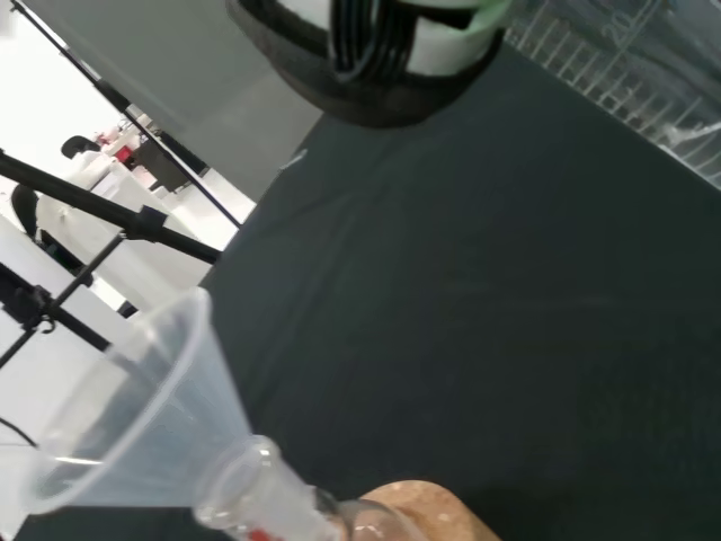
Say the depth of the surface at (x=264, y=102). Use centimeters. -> approx. 201.8 centimeters
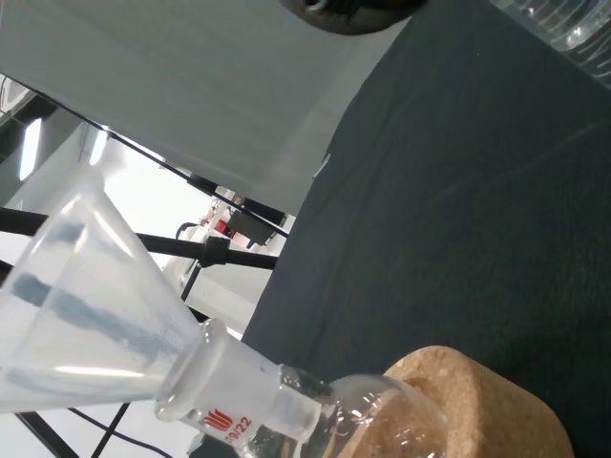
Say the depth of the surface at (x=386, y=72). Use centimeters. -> approx. 75.5 centimeters
